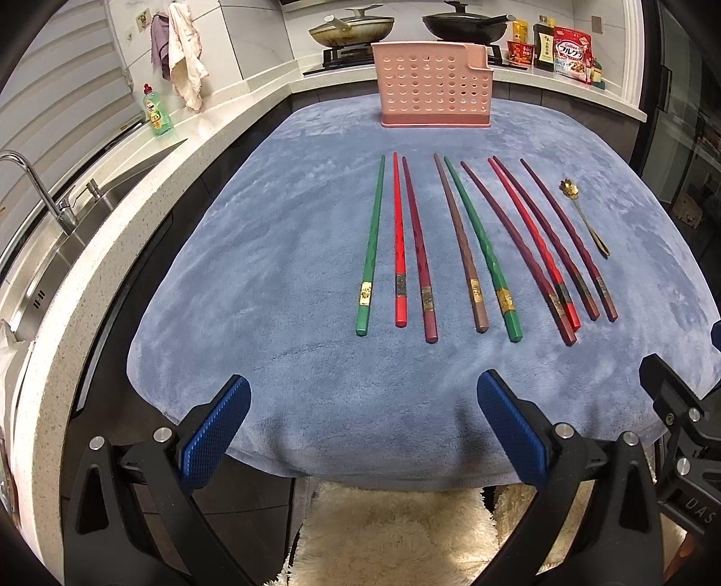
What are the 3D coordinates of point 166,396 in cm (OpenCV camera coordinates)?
(-15.3, 8.1, 16.8)

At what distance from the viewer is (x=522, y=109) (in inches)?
17.21

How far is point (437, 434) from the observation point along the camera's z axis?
5.31 inches

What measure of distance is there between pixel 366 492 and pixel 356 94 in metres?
0.901

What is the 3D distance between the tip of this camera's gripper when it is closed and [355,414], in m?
0.040

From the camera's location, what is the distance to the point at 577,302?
0.166 meters

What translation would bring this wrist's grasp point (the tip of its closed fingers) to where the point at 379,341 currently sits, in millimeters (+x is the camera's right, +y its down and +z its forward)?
(12, -3, 44)

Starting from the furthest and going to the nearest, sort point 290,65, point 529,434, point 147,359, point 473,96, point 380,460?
point 290,65 > point 473,96 > point 147,359 > point 380,460 > point 529,434

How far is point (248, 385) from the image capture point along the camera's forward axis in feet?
0.360

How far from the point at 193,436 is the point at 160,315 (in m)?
0.211

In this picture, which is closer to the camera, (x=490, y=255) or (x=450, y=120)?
(x=490, y=255)

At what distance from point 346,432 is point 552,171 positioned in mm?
372

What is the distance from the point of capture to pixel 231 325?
0.649ft

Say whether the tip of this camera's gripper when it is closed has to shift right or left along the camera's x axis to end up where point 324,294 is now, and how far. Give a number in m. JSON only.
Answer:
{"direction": "left", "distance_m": 0.027}

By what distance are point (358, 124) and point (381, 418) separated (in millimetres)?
444

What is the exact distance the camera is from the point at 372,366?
0.541 ft

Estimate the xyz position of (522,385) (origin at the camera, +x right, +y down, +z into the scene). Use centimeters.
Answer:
(9.7, 5.6, 14.1)

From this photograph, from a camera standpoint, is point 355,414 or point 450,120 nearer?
point 355,414

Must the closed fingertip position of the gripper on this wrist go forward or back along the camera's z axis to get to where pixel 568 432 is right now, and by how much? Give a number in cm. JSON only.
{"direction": "back", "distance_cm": 7.0}

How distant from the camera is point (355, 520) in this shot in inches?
6.60

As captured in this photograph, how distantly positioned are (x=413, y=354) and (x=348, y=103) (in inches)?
22.89

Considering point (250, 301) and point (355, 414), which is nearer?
point (355, 414)

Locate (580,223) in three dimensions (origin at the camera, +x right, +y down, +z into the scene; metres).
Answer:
(0.225, -0.070, 0.212)

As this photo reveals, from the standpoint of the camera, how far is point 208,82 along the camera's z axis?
0.606m

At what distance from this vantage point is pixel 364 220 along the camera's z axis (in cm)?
24.6

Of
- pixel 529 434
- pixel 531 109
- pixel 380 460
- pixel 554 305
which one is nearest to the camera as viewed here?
pixel 529 434

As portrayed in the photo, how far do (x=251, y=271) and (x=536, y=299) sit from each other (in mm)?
231
